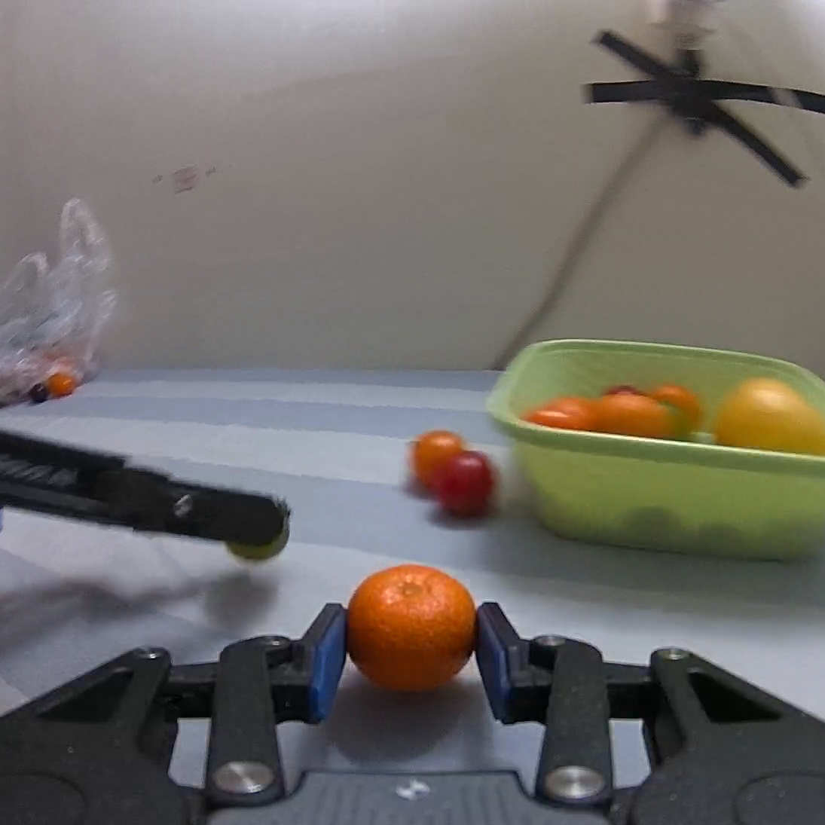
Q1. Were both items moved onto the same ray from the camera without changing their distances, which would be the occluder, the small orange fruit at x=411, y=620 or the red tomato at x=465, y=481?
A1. the small orange fruit

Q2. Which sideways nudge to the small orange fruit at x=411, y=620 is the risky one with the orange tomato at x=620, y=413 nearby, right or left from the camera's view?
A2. right

